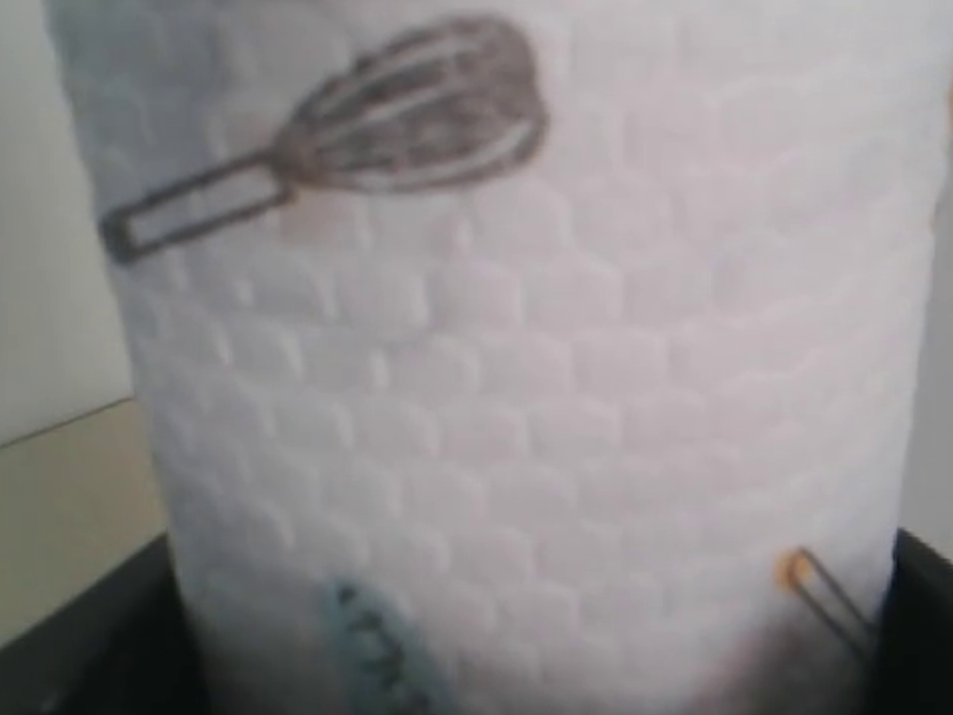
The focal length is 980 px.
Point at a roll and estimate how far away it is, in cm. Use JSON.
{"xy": [513, 287], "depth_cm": 6.1}
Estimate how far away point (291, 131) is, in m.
0.059
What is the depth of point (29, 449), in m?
0.641
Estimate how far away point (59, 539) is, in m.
0.569
